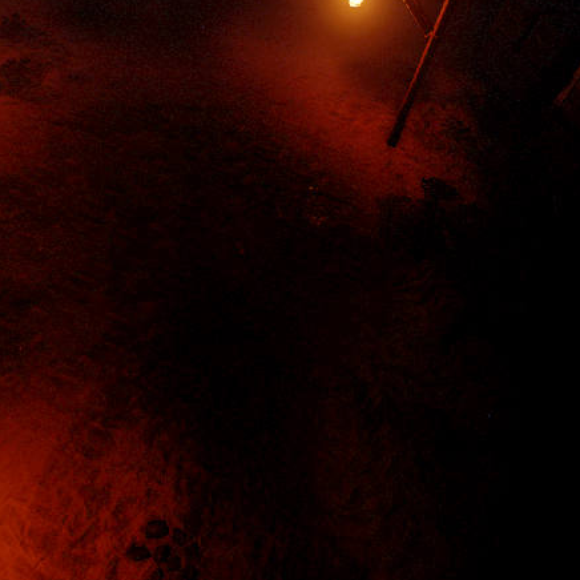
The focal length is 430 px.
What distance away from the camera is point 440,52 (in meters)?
10.5

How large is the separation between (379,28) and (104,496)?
1182 cm

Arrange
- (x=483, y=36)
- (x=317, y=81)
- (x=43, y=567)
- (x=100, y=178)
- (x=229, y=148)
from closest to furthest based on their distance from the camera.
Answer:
1. (x=43, y=567)
2. (x=100, y=178)
3. (x=229, y=148)
4. (x=317, y=81)
5. (x=483, y=36)

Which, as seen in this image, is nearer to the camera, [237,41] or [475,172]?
[475,172]

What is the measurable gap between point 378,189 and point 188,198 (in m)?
3.40

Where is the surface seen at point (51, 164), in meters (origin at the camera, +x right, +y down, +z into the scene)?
(-3.94, -2.10, 6.91)

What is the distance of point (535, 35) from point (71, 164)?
32.3ft

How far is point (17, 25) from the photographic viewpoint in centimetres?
862

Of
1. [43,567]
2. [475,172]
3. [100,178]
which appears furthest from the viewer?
[475,172]

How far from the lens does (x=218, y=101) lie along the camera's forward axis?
328 inches

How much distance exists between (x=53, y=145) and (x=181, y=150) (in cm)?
212

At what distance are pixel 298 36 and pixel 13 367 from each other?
9.31 meters

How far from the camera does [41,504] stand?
4666mm

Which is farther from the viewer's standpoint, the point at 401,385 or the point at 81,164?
the point at 81,164

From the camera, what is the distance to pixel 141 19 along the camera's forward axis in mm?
9456

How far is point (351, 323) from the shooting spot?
621cm

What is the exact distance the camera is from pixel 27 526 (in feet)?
15.0

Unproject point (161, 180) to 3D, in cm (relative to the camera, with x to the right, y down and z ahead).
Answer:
(-216, -187, 705)

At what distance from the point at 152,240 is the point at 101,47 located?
5340 mm

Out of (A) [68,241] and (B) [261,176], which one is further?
(B) [261,176]

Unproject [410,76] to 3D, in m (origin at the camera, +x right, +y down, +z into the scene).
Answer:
(2.90, -5.17, 9.77)

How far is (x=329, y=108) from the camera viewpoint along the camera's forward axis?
8690 mm

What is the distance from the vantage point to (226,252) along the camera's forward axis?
6531 millimetres
